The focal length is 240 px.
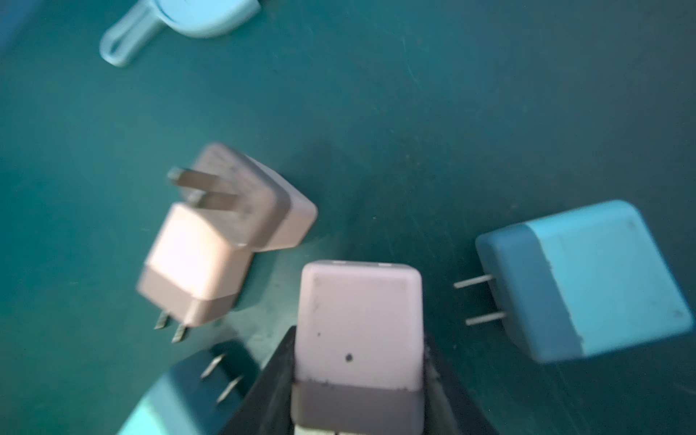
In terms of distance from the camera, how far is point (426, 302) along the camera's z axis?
0.111 m

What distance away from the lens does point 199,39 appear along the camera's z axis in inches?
6.71

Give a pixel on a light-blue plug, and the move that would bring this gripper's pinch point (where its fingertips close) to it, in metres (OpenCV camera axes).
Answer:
[587, 279], offset (0.077, -0.029, -0.016)

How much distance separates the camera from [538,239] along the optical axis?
0.275 ft

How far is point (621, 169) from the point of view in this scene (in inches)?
3.95

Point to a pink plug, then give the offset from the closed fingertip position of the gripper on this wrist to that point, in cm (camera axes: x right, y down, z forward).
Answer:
(357,320), offset (0.3, -1.7, -1.9)

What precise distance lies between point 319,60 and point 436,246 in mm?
117

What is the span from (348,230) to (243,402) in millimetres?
76

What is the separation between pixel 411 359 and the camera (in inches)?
2.89

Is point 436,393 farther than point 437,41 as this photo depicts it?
No

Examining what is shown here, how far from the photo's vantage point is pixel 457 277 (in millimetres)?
109

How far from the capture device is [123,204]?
0.165 metres

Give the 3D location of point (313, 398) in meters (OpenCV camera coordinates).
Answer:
(-0.010, 0.054, 0.074)

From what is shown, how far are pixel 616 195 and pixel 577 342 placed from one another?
0.203 feet

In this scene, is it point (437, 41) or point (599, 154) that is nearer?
point (599, 154)

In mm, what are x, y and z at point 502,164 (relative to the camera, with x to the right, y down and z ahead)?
(71, -18, 111)

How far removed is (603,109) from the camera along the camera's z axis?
0.345 ft

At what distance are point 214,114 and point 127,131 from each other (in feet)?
0.245
